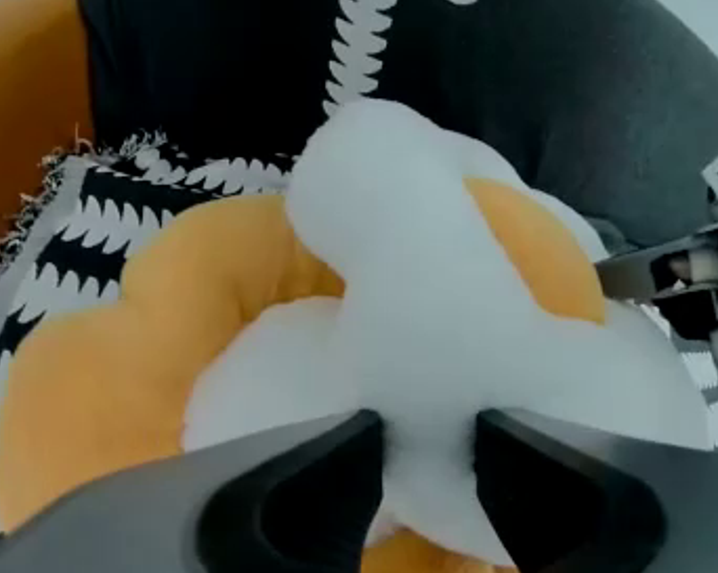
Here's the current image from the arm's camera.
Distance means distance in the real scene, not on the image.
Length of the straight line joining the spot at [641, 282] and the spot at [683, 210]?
34 centimetres.
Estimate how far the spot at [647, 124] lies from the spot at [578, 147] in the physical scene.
10 centimetres.
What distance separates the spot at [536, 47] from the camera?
22 centimetres.
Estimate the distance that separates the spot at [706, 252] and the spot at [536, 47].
24 centimetres.
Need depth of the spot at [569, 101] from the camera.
25 centimetres.
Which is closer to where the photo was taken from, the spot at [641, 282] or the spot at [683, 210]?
The spot at [641, 282].
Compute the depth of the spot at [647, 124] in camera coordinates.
25 centimetres.
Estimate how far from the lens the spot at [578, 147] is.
28 centimetres.
